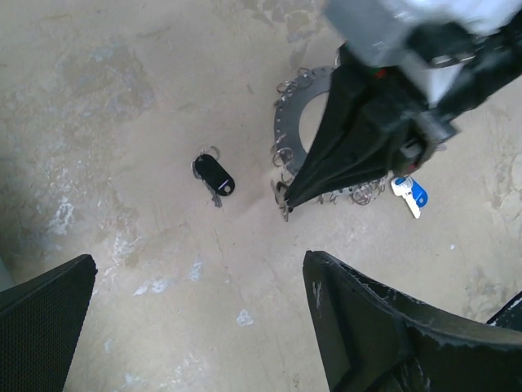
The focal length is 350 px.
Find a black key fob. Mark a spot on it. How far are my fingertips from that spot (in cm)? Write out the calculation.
Where the fingertips would meet: at (203, 256), depth ≈ 14.8 cm
Black key fob: at (208, 169), depth ≈ 34.8 cm
Ahead = object depth − fingertip depth = 34.8 − 14.8 = 20.0 cm
Right of the fingertips ≈ -0.6 cm
Down from the fingertips ≈ -5.3 cm
Total distance = √(ahead² + right² + down²) = √(20.0² + (-0.6)² + (-5.3)²) = 20.7 cm
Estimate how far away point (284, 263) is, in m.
0.362
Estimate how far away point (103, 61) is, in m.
0.340
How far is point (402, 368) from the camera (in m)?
0.072
